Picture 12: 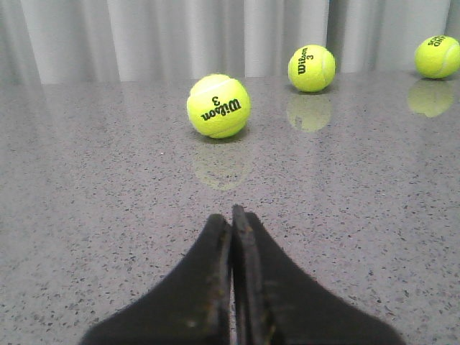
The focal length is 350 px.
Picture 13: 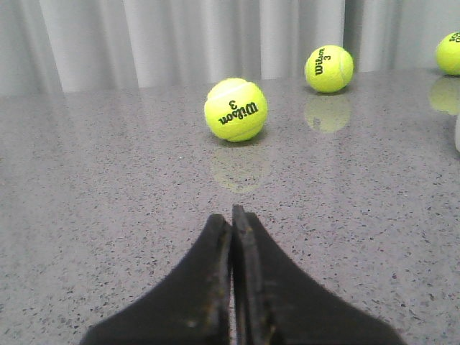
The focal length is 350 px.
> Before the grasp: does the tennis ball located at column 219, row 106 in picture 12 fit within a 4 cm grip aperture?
No
